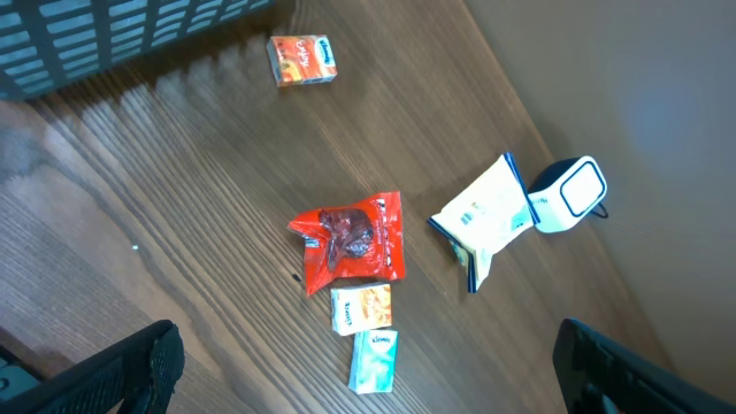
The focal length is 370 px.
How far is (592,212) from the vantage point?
2.483 feet

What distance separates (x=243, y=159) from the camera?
41.7 centimetres

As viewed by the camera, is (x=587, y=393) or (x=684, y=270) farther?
(x=684, y=270)

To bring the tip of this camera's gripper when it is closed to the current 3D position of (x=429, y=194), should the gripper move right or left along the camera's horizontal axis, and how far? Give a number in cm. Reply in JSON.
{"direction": "right", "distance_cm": 9.1}

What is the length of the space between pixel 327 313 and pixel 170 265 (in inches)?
7.17

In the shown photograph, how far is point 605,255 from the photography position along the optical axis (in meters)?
0.783

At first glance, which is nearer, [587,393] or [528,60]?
[587,393]

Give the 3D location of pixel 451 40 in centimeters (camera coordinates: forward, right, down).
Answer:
(60.8, 13.6, -27.4)

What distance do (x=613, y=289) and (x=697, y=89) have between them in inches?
17.06

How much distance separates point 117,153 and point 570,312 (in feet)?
2.486

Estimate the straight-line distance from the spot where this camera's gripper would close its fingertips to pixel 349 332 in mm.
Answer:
358

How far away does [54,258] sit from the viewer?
325 millimetres

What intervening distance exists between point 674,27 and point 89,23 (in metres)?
0.660

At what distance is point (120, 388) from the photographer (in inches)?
2.88

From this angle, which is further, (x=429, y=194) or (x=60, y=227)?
(x=429, y=194)

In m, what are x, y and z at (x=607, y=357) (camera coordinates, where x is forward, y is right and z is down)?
(0.073, 0.048, 0.030)

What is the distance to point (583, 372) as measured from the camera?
0.081m

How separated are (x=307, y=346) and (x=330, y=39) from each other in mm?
388

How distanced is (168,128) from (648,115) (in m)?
0.684

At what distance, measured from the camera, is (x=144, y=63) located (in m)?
0.375

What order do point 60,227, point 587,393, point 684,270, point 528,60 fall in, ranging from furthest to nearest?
point 684,270 → point 528,60 → point 60,227 → point 587,393

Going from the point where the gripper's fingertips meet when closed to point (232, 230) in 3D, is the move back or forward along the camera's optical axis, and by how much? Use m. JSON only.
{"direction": "forward", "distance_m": 0.309}

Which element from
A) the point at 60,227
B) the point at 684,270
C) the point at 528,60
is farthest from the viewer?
the point at 684,270

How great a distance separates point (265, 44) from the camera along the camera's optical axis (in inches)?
17.44

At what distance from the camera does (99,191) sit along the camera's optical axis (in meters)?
0.346

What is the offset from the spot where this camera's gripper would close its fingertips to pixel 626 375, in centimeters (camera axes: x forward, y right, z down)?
(-2.7, 4.9, -0.3)

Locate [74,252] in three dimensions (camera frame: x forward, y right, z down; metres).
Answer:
(0.332, -0.265, 0.040)
